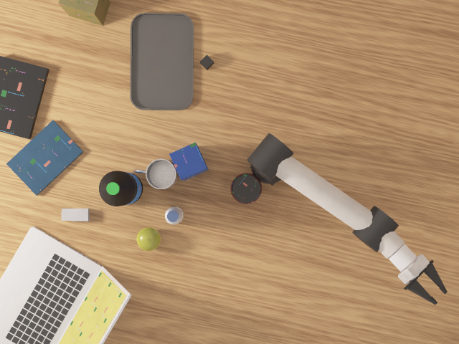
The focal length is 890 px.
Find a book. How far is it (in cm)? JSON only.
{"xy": [44, 158], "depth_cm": 242.2}
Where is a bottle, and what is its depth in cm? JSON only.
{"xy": [173, 215], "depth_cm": 232.0}
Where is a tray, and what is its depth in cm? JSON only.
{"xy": [161, 61], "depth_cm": 244.0}
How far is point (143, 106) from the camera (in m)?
2.437
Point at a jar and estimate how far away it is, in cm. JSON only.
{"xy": [246, 188], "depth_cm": 229.1}
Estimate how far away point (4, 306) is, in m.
2.416
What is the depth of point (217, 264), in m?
2.434
